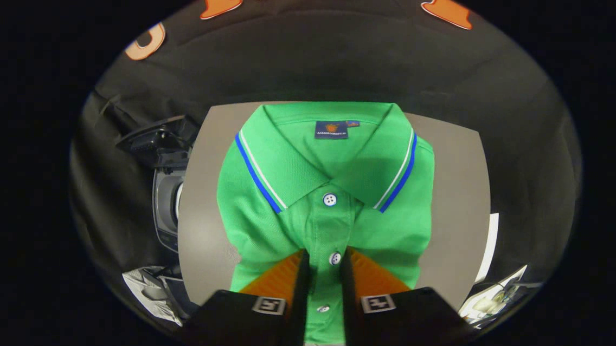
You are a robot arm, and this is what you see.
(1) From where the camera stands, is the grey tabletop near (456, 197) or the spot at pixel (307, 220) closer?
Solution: Closer: the spot at pixel (307, 220)
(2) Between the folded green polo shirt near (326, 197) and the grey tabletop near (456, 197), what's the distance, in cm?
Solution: approx 17 centimetres
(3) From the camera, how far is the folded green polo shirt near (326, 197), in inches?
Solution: Roughly 6 inches from the viewpoint.
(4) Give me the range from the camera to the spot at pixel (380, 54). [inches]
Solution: I'd say 14 inches.
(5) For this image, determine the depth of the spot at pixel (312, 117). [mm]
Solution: It's roughly 188 millimetres from the lens.
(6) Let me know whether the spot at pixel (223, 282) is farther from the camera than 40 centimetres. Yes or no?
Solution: no
